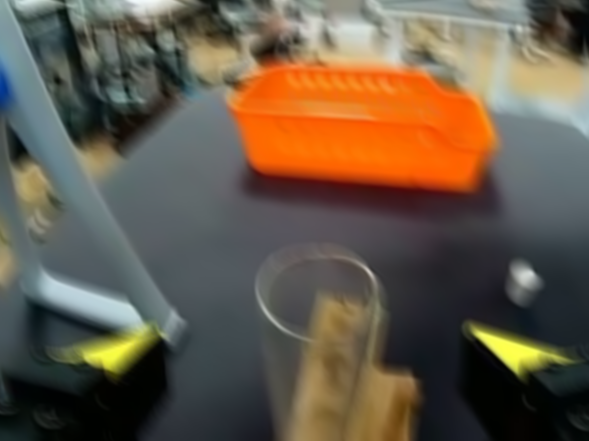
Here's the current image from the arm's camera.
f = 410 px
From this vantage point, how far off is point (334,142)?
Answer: roughly 0.43 m
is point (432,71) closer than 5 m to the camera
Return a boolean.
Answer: true
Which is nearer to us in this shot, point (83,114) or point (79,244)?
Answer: point (79,244)
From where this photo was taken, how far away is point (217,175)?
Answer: roughly 0.48 m
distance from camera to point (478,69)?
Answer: roughly 2.99 m
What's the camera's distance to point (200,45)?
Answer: roughly 3.72 m
